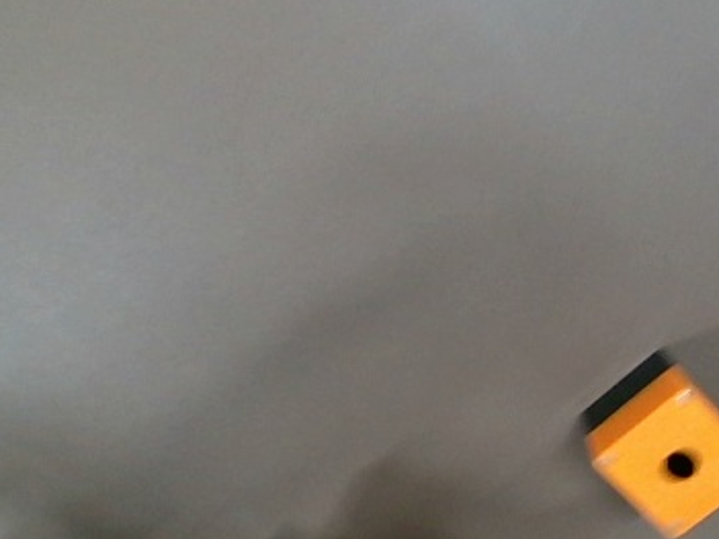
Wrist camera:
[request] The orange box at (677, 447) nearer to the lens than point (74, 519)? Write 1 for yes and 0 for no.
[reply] 1
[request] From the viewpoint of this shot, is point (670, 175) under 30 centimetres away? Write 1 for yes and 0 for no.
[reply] 0
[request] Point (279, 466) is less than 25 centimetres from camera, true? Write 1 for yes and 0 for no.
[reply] 0
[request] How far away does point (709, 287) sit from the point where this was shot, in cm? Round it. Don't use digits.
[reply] Forty-nine centimetres.
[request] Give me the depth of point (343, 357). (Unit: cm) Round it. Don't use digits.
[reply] Fifty-four centimetres.
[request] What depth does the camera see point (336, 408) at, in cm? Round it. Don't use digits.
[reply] Fifty-five centimetres.
